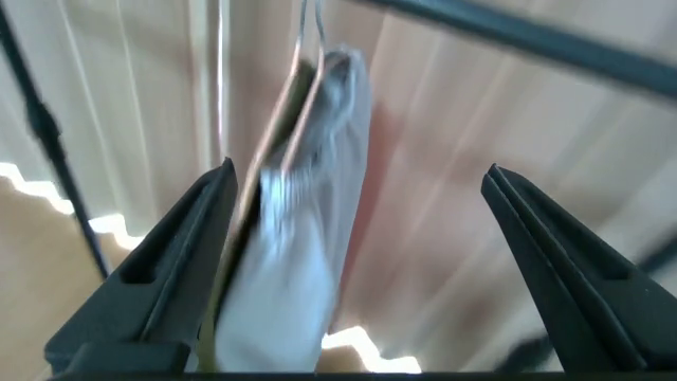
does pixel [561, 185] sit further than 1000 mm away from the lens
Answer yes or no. no
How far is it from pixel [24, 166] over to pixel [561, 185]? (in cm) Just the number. 145.8
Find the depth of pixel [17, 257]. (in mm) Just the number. 1041
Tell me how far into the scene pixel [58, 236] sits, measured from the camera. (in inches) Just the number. 43.5
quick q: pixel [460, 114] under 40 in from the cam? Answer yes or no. yes
